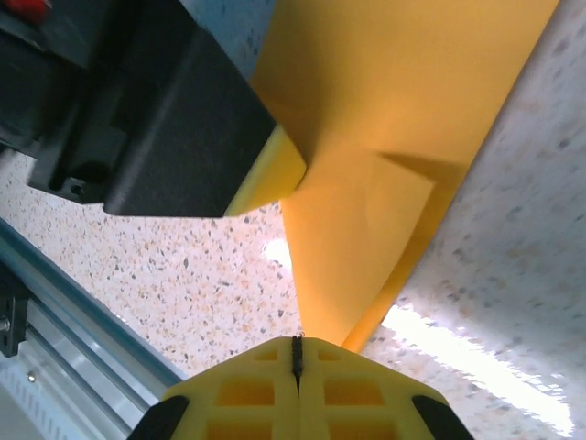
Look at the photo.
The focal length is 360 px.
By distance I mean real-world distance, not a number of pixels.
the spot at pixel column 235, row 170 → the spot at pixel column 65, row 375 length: 26.6cm
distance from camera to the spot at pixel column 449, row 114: 11.8cm
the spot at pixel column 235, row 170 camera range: 11.2cm
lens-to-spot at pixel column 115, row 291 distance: 22.9cm
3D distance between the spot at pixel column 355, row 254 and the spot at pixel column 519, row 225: 5.5cm
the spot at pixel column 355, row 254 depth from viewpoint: 13.8cm
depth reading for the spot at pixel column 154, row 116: 9.6cm
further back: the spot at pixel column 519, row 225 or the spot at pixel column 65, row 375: the spot at pixel column 65, row 375
